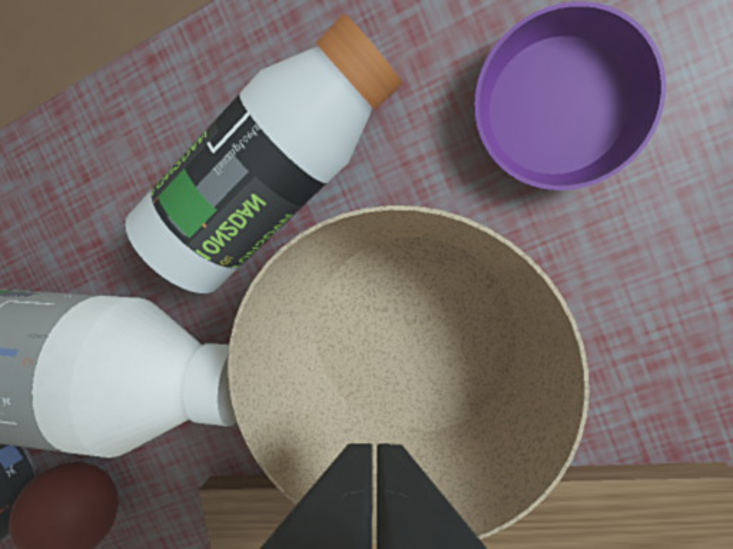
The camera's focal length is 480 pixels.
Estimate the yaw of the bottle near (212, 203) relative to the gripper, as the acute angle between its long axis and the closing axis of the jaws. 42°
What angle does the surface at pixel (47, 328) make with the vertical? 39°
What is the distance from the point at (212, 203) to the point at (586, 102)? 13.5 centimetres
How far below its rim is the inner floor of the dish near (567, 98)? 1.5 centimetres
